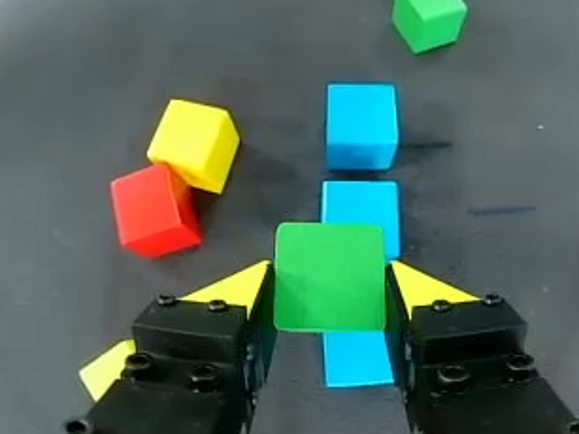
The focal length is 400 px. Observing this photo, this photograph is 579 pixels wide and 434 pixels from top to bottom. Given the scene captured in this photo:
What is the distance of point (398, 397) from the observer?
0.523 feet

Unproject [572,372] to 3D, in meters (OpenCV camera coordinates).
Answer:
(0.130, 0.086, 0.149)

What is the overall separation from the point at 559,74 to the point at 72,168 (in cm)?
29.9

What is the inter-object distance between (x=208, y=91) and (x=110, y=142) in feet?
0.213

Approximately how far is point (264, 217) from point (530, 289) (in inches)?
5.19

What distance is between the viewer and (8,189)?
0.209 m

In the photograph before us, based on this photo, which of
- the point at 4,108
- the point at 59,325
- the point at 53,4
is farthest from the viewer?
the point at 53,4

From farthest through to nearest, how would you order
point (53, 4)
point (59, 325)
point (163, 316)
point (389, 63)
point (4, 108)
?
point (53, 4) > point (4, 108) > point (389, 63) > point (59, 325) > point (163, 316)

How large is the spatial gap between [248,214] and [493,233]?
0.118 m

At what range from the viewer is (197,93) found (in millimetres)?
213

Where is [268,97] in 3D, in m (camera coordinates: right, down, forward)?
(-0.012, -0.064, 0.208)

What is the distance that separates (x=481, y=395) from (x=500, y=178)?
0.150 meters

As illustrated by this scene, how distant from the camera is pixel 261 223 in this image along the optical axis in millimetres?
188

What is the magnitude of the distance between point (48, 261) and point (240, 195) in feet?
0.387

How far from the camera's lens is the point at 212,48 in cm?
22.2

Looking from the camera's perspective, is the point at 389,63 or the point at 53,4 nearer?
the point at 389,63

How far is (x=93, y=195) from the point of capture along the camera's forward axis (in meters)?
0.201

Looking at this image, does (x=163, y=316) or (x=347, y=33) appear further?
(x=347, y=33)

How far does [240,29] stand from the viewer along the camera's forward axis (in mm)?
224

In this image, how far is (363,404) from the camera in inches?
6.31

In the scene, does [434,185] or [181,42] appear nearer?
[434,185]

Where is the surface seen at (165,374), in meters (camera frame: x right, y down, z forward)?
(-0.024, 0.031, 0.069)

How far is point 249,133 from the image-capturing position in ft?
0.666
